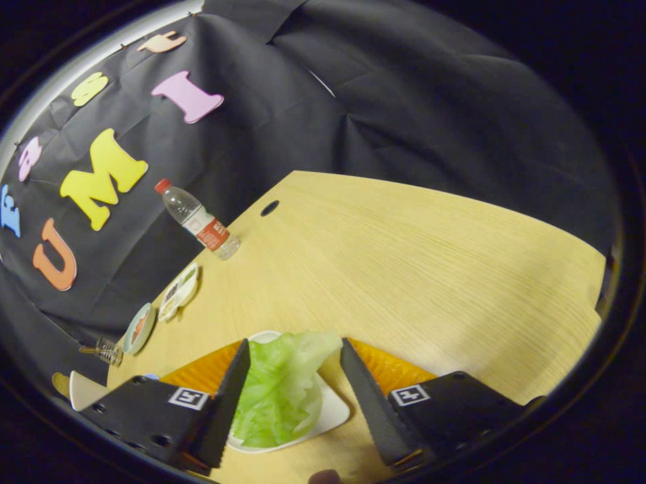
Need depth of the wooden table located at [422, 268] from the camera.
0.186 m
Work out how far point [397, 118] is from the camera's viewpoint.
0.586 m
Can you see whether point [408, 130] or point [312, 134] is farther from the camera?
point [312, 134]
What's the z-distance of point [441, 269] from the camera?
0.174 m
